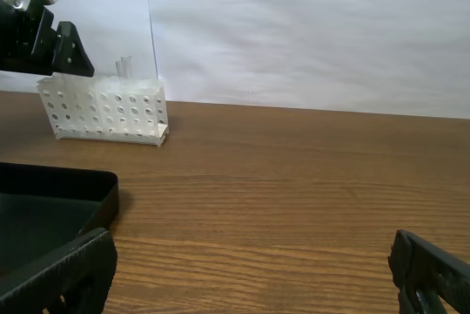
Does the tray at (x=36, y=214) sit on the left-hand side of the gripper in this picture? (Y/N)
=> Y
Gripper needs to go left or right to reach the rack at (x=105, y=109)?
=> left
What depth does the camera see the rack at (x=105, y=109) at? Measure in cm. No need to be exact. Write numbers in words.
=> forty-four centimetres
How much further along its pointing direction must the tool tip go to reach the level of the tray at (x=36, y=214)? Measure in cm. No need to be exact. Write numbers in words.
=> eighteen centimetres
